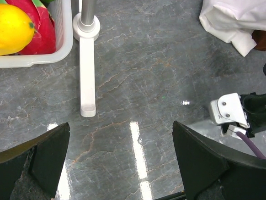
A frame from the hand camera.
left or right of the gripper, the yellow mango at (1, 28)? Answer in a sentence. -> In the photo, the yellow mango at (1, 28) is found to the left of the gripper.
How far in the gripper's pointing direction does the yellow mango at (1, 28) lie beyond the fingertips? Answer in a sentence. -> For the fingertips to be even with the yellow mango at (1, 28), the arm must advance 11.8 cm.
